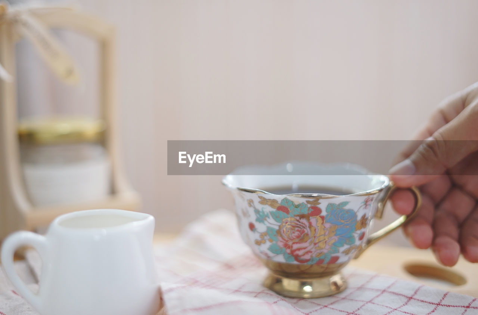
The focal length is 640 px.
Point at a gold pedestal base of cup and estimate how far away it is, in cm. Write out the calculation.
Pixel: (305, 286)
Endpoints: (264, 285), (346, 286)
Size in pixels = sqrt((346 - 264)^2 + (286 - 285)^2) = 82 px
True size ≈ 4.8 cm
Depth = focal length * true size / size in pixels = 640 * 4.8 / 82 = 37.5 cm
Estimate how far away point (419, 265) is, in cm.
44.2
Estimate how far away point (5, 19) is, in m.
0.435
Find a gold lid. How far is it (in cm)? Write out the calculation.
Pixel: (61, 130)
Endpoints: (18, 131), (104, 129)
Size in pixels = sqrt((104 - 18)^2 + (131 - 129)^2) = 86 px
True size ≈ 6.2 cm
Depth = focal length * true size / size in pixels = 640 * 6.2 / 86 = 46.1 cm
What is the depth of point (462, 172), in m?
0.454
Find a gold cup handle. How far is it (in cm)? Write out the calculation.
Pixel: (394, 222)
Endpoints: (355, 257), (416, 187)
Size in pixels = sqrt((416 - 355)^2 + (257 - 187)^2) = 93 px
True size ≈ 5.5 cm
Depth = focal length * true size / size in pixels = 640 * 5.5 / 93 = 37.8 cm
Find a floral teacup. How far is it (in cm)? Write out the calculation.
Pixel: (310, 220)
Endpoints: (239, 226), (416, 210)
Size in pixels = sqrt((416 - 239)^2 + (226 - 210)^2) = 178 px
True size ≈ 10.0 cm
Depth = focal length * true size / size in pixels = 640 * 10.0 / 178 = 36.0 cm
